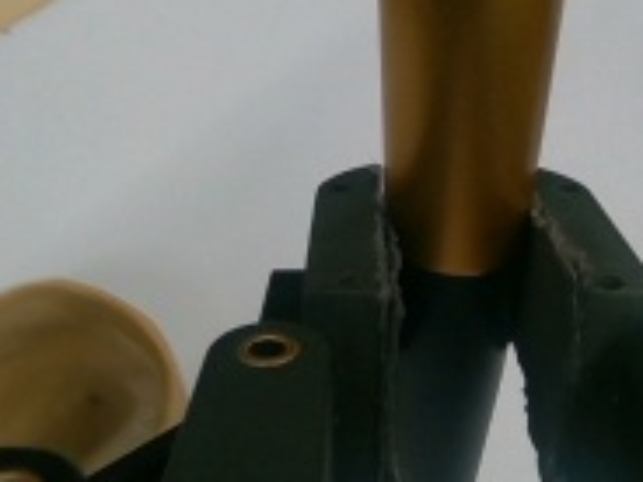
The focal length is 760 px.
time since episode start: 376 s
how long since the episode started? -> It has been 376 s since the episode started.
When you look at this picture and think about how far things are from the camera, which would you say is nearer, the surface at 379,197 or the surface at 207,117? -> surface at 379,197
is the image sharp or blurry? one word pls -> Blurry
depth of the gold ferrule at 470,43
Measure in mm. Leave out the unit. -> 73
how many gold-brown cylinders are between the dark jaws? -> There is one gold-brown cylinder between the jaws.
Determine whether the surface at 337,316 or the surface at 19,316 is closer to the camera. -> surface at 337,316
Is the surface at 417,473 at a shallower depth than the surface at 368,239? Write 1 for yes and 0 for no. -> 0
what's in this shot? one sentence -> A dark gripper has a shiny gold-brown cylinder between its jaws, with a round tan object at the lower left and a plain pale surface behind.
